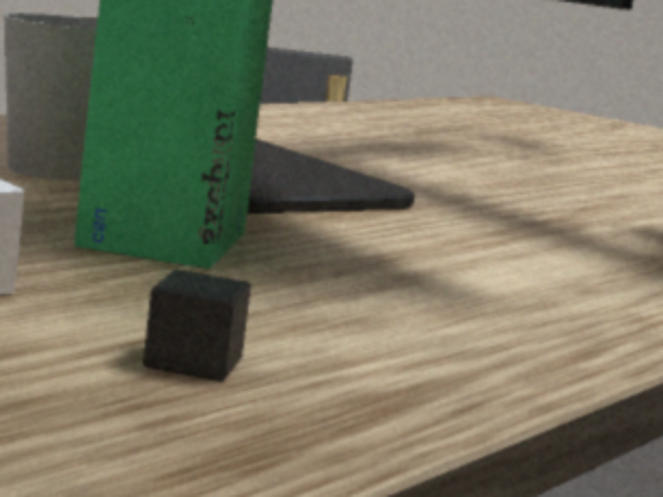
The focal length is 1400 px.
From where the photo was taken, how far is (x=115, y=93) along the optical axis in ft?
2.234

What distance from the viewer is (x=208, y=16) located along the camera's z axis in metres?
0.667

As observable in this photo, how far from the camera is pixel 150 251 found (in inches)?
27.37

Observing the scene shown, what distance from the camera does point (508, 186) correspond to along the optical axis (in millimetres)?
1063
